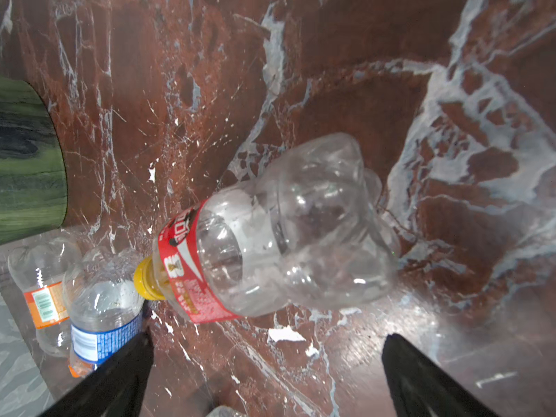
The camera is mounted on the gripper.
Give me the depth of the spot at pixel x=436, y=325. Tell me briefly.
Its depth is about 12 centimetres.
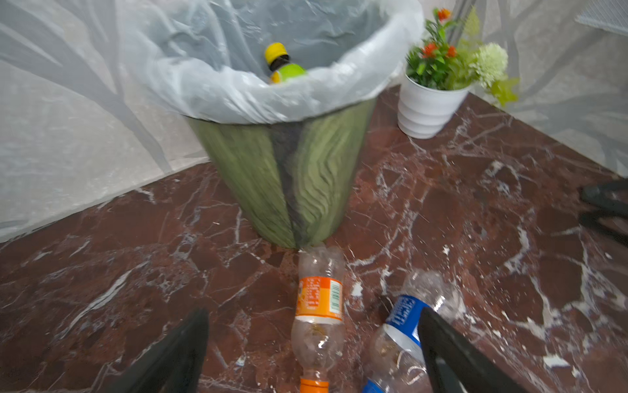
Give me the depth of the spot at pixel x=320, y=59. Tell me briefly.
Its depth is about 31 centimetres.
